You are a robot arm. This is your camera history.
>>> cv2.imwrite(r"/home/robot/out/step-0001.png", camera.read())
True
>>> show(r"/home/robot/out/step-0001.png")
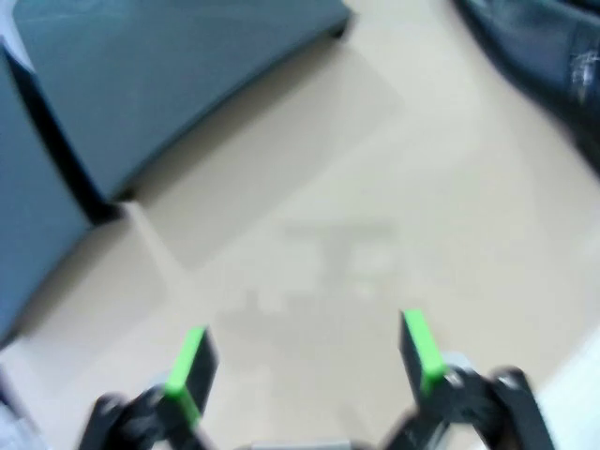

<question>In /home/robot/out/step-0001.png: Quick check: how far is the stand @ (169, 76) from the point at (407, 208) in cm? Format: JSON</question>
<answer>{"value_cm": 19}</answer>
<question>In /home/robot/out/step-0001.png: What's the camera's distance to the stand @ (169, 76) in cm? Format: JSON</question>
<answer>{"value_cm": 20}</answer>
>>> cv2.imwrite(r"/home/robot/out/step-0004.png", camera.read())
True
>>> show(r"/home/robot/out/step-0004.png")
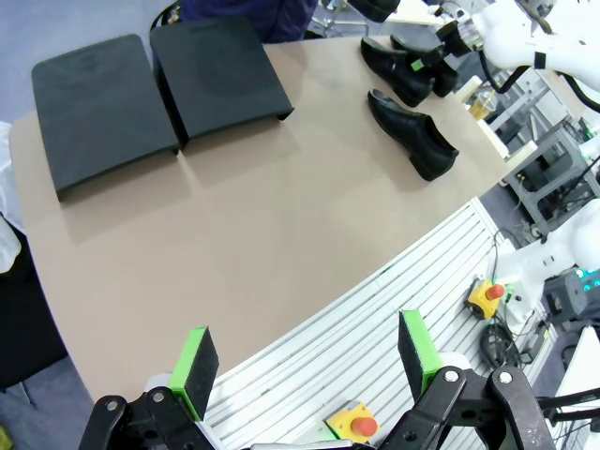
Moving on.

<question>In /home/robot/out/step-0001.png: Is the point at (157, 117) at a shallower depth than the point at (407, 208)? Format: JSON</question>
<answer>{"value": true}</answer>
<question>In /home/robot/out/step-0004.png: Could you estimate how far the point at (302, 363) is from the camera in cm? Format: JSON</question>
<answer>{"value_cm": 64}</answer>
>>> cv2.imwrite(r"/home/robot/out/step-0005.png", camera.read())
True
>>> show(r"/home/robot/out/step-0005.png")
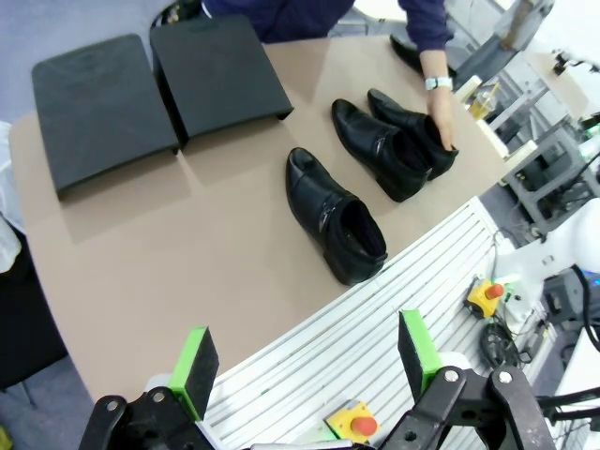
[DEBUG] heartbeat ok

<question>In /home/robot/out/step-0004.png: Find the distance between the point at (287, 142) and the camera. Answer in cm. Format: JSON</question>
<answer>{"value_cm": 66}</answer>
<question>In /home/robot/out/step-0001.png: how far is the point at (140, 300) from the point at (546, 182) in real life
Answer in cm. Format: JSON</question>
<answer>{"value_cm": 36}</answer>
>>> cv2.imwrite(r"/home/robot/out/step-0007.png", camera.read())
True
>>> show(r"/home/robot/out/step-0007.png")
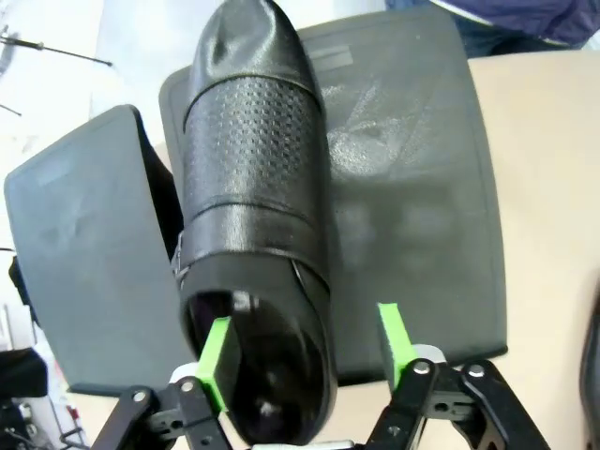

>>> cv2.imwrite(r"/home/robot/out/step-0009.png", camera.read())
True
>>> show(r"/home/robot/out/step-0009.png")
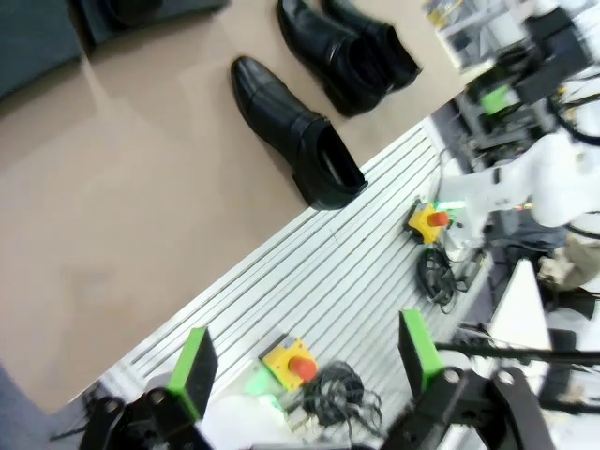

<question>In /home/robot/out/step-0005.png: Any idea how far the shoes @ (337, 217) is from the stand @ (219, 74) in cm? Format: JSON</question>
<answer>{"value_cm": 34}</answer>
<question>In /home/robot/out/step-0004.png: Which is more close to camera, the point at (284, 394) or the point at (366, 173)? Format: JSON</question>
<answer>{"value": "point at (284, 394)"}</answer>
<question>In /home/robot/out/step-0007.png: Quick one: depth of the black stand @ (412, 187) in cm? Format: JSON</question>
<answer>{"value_cm": 20}</answer>
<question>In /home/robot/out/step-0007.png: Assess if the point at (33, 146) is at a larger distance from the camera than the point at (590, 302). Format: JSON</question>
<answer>{"value": true}</answer>
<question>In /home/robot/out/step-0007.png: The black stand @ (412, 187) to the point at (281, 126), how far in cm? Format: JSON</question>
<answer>{"value_cm": 9}</answer>
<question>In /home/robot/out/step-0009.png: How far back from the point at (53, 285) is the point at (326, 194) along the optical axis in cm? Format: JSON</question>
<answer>{"value_cm": 15}</answer>
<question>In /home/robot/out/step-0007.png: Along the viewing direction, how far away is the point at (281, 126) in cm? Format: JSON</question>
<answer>{"value_cm": 15}</answer>
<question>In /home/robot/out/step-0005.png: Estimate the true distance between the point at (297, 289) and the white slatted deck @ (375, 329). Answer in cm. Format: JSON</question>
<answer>{"value_cm": 27}</answer>
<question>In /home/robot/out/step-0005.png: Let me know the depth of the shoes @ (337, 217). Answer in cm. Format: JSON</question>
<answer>{"value_cm": 52}</answer>
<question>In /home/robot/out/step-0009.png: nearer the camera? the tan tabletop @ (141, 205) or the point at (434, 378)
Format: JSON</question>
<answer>{"value": "point at (434, 378)"}</answer>
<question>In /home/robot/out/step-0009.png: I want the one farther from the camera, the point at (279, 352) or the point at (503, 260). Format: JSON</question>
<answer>{"value": "point at (503, 260)"}</answer>
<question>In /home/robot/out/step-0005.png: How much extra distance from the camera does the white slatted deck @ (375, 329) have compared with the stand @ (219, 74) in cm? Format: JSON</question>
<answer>{"value_cm": 16}</answer>
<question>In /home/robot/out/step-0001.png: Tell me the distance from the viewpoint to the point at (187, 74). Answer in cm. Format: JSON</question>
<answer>{"value_cm": 20}</answer>
